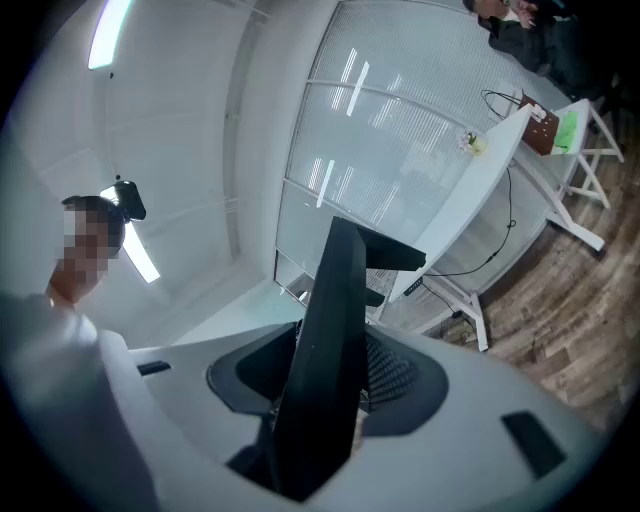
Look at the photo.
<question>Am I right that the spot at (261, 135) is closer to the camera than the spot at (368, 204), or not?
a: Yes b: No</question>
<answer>b</answer>
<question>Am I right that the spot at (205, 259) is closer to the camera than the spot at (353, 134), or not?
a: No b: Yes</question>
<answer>a</answer>
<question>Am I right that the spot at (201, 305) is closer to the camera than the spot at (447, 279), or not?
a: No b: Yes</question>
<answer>a</answer>
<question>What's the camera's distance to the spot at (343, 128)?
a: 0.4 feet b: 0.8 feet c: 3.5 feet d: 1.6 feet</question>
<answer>c</answer>
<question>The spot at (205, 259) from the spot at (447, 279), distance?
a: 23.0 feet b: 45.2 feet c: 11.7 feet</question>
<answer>c</answer>
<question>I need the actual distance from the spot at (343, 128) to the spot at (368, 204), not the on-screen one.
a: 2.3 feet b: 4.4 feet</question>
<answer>a</answer>
